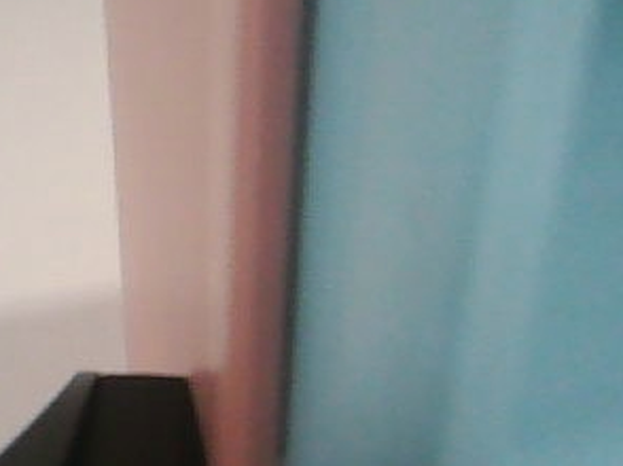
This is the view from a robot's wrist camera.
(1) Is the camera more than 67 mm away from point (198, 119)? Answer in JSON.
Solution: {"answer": true}
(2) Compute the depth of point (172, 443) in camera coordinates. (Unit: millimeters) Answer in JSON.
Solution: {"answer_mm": 99}
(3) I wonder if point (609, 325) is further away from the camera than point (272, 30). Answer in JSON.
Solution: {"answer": true}
